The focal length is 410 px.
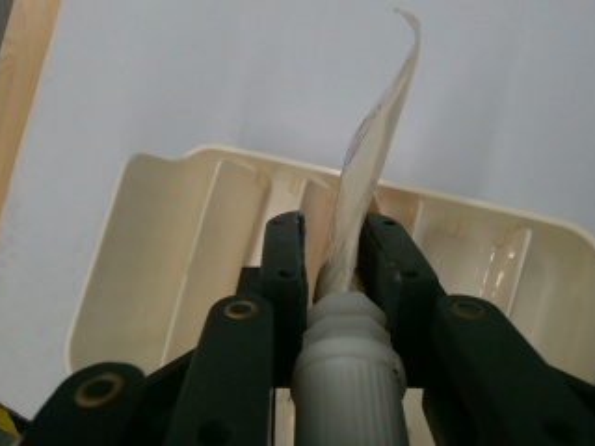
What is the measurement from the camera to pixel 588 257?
0.626 ft

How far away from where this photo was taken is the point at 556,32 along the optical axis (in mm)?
236

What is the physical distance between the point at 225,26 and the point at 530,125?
0.711 ft

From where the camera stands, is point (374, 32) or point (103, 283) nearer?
point (103, 283)

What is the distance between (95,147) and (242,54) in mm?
139

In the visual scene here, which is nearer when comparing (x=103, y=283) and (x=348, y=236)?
(x=348, y=236)

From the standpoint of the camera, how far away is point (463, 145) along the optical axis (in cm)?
24.4

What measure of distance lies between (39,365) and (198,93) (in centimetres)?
24.5

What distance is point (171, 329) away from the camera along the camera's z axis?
21.6 cm

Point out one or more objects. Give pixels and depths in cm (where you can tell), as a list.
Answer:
- tray (173, 231): 24.0 cm
- pale pouch (378, 140)

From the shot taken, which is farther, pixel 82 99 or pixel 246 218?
pixel 82 99

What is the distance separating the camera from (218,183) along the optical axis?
0.220m

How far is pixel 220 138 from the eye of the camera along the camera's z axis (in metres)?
0.289

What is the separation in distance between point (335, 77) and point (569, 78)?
13.6 centimetres

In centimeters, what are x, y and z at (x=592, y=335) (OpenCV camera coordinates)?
(12.9, 4.9, 17.9)

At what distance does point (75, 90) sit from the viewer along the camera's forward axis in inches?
12.97

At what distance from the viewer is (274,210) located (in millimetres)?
266

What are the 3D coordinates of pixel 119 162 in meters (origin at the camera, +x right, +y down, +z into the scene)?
(-0.138, -0.047, 0.311)
